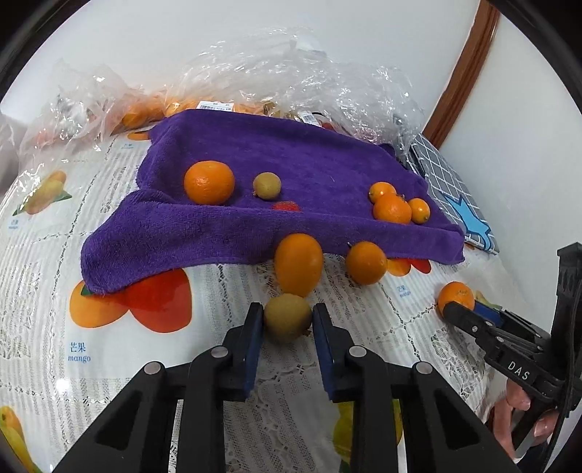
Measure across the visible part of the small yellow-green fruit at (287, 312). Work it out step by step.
Actual span ~ 2.7 cm
Edge pixels: (287, 293), (287, 342)
Span in pixels = 342 - 293 = 49 px
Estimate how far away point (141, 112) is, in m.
0.230
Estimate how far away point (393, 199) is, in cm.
20.9
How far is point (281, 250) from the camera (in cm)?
13.8
